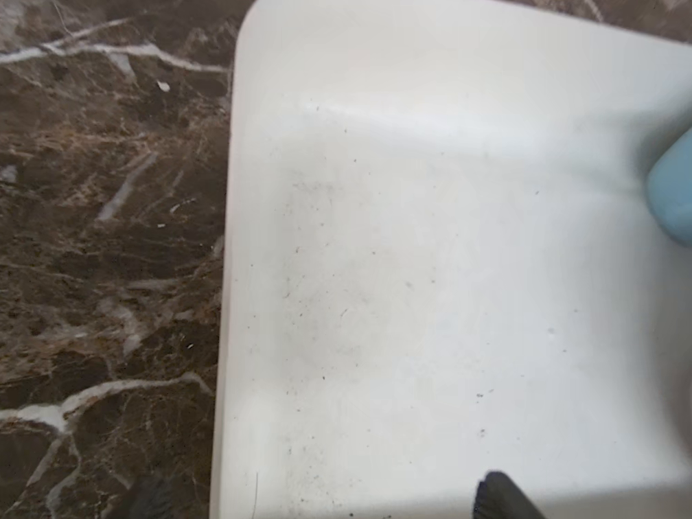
<question>Say the depth of pixel (515, 476). In m, please.</question>
<answer>About 0.233 m from the camera.</answer>
<question>Camera-to-pixel (512, 331) range? In m, please.</question>
<answer>I'd say 0.254 m.</answer>
<question>Is pixel (269, 304) nearer to the point the photo was taken from than pixel (515, 154)? True or false?</question>
<answer>True.</answer>
<question>I want to know how far pixel (535, 478) is from the camera. In m, please.</question>
<answer>About 0.236 m.</answer>
